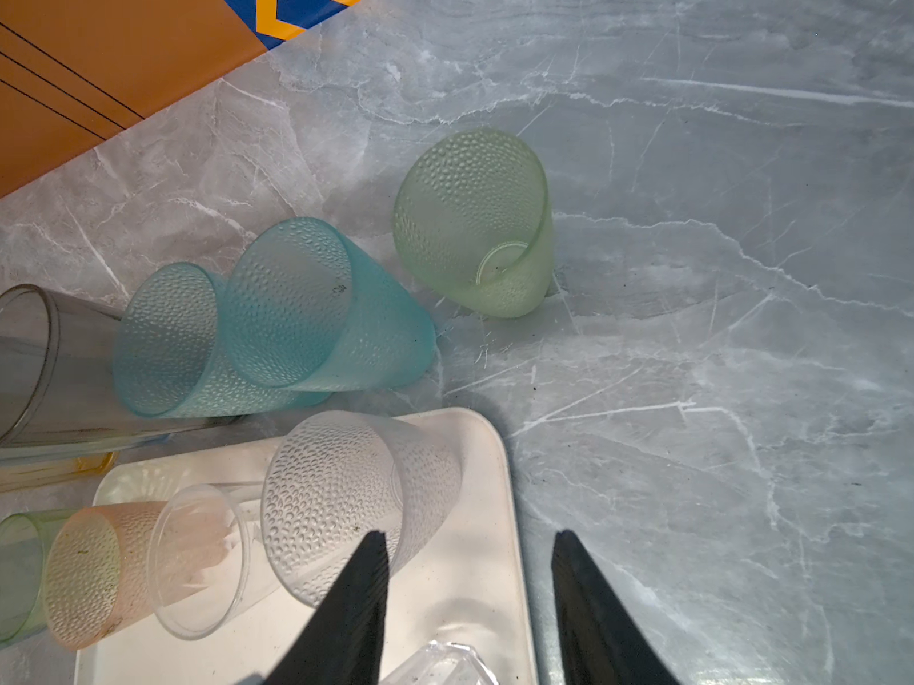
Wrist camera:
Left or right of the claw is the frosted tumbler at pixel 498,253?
Right.
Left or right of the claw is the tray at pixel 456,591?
Left.
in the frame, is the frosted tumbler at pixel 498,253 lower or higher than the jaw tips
Higher.
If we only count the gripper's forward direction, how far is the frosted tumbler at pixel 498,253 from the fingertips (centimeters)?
Approx. 20.8 cm.
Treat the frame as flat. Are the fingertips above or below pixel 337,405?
Below.
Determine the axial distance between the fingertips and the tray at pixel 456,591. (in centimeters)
Approx. 8.4 cm.
